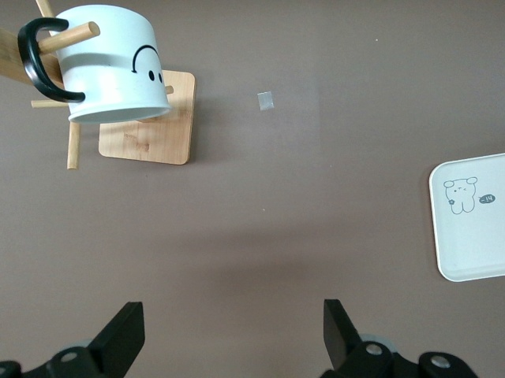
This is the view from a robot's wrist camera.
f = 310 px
the cup left/right from fingers: 11.1 cm left
